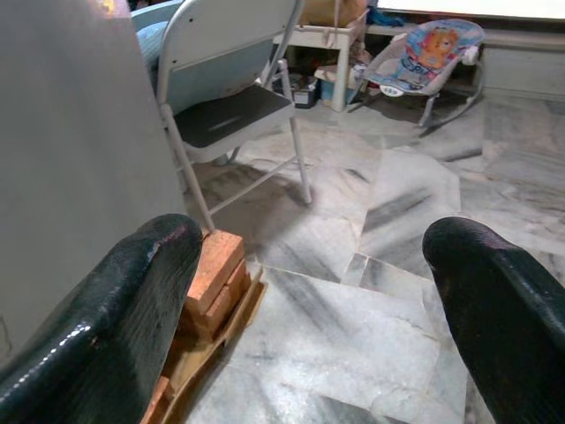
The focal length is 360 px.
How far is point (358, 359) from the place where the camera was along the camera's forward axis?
0.846 meters

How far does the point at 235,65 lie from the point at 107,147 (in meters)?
0.489

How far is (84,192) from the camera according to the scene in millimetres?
486

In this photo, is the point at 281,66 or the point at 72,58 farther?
the point at 281,66

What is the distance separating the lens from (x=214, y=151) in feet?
2.845

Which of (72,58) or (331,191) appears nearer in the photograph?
(72,58)

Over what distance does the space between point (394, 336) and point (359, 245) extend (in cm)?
30.6

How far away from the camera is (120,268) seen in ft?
0.215

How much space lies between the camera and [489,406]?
0.078 m

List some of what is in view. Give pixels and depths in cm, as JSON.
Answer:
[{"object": "bricks", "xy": [215, 265], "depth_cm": 81.9}]

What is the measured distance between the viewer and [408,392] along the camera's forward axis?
79.4 centimetres

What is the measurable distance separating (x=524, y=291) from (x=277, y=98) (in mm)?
1029

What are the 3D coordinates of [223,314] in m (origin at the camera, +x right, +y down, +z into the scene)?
(-0.145, 0.253, 0.860)

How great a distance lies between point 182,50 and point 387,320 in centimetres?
80.1

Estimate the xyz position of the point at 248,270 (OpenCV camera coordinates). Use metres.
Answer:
(-0.102, 0.177, 1.036)

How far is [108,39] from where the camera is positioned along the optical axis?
0.493 metres

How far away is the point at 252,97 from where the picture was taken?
1021 mm

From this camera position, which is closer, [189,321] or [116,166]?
[116,166]
